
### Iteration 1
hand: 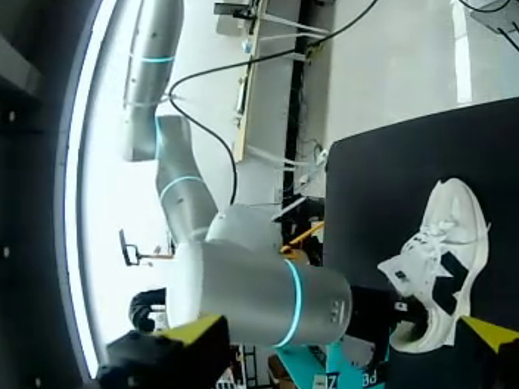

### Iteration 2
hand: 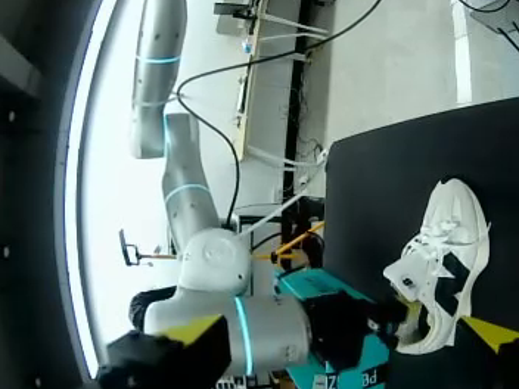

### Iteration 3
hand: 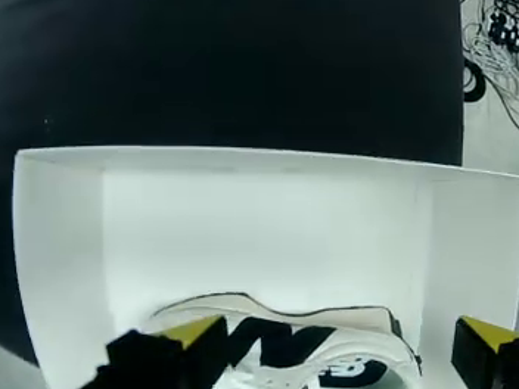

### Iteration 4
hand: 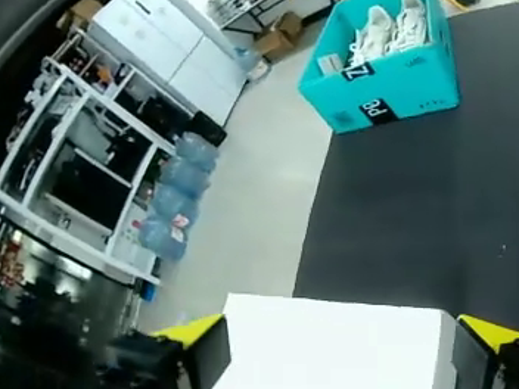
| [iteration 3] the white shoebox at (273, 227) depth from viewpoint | 0.31 metres |
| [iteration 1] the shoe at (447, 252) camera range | 0.37 metres |
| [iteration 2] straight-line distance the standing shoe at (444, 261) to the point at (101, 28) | 3.64 metres |
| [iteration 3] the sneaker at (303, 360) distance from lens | 0.23 metres |
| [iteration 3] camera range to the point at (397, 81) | 0.30 metres |
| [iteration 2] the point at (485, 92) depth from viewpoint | 1.07 metres |
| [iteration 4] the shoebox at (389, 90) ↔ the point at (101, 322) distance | 3.25 metres |
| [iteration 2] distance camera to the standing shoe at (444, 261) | 0.37 metres |
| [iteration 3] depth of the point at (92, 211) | 0.30 metres |
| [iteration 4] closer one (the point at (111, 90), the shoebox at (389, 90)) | The shoebox at (389, 90) |
